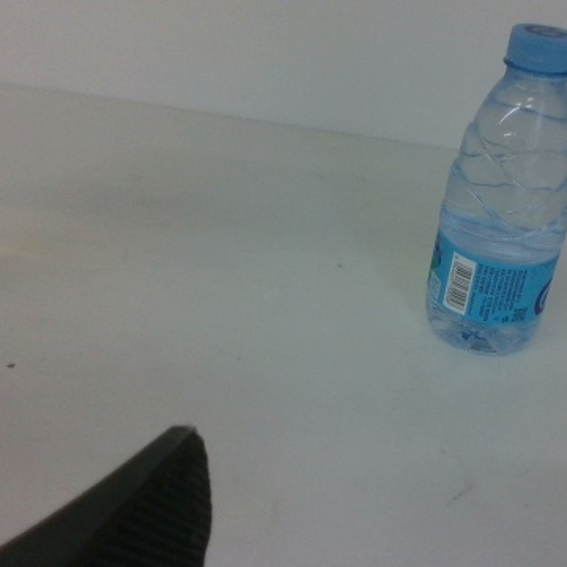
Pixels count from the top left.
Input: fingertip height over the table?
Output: 149 millimeters
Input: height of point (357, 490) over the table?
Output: 0 millimeters
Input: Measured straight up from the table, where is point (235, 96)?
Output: 17 millimeters
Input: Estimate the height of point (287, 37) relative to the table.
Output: 74 millimeters
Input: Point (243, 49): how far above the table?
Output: 59 millimeters
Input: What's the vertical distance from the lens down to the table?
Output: 238 millimeters
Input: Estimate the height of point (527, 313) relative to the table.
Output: 32 millimeters
